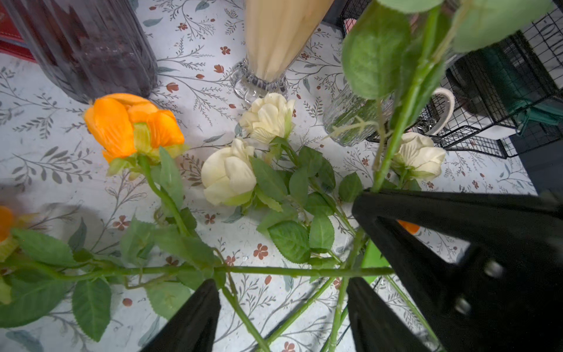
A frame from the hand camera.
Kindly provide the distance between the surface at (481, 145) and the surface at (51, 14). About 27.6 inches
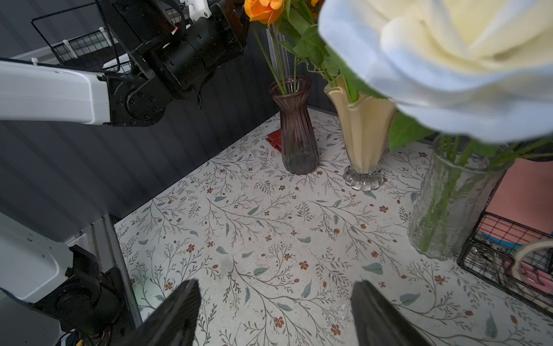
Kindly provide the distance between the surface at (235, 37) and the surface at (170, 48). About 3.7 inches
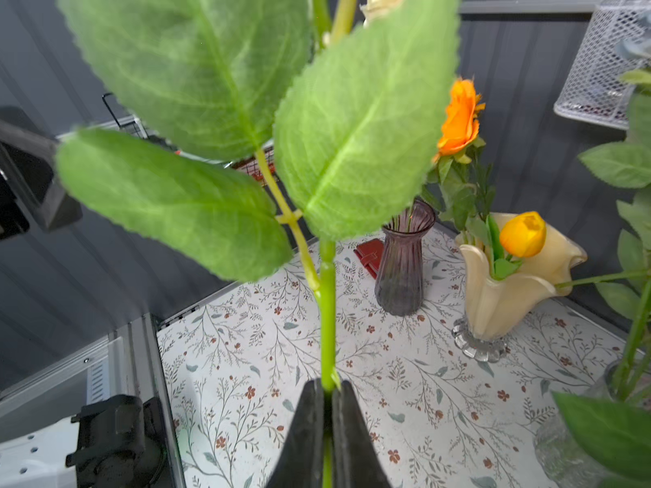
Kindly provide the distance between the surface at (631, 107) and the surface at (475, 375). About 16.0 inches
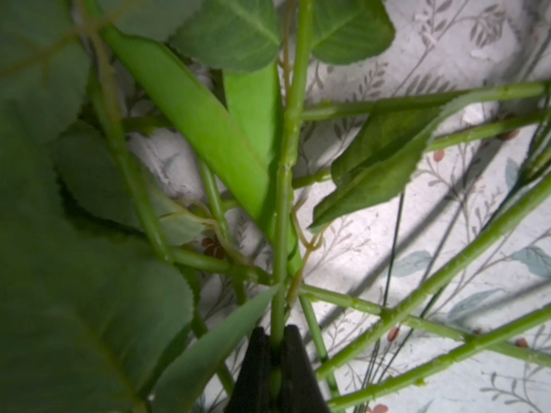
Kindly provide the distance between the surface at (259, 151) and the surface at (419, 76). About 3.0 inches
